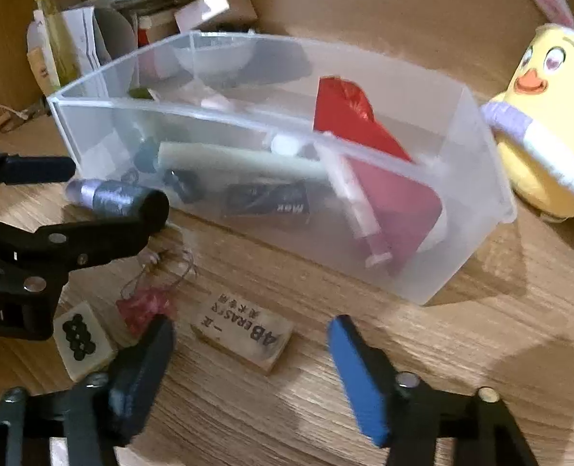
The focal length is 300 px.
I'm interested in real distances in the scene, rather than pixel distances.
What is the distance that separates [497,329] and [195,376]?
0.162m

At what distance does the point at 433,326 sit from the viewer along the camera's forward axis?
0.135 meters

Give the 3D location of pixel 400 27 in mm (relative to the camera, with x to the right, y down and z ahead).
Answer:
(136, -231, 261)

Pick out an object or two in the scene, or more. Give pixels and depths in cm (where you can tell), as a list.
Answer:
- wire [193, 261]
- worn eraser block [243, 337]: 11.9 cm
- yellow plush chick [559, 120]
- mahjong-like tile [81, 342]: 10.1 cm
- bin [255, 120]: 10.7 cm

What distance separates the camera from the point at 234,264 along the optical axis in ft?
0.507

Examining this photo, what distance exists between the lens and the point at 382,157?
0.096m

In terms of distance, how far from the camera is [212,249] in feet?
0.525

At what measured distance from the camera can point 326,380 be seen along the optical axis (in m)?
0.117

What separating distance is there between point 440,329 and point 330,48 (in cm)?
21.2

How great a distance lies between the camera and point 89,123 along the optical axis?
0.469 ft

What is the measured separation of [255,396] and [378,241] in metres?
0.083

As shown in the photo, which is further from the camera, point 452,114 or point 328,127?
point 452,114

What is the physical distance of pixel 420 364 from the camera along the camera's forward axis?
122mm

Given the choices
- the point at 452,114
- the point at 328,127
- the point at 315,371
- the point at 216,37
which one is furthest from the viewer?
the point at 216,37

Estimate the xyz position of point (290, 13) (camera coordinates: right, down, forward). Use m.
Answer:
(0.014, -0.271, 0.296)

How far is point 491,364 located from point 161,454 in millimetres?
164

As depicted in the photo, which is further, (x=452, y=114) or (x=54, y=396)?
(x=452, y=114)

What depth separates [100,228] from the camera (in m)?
0.102
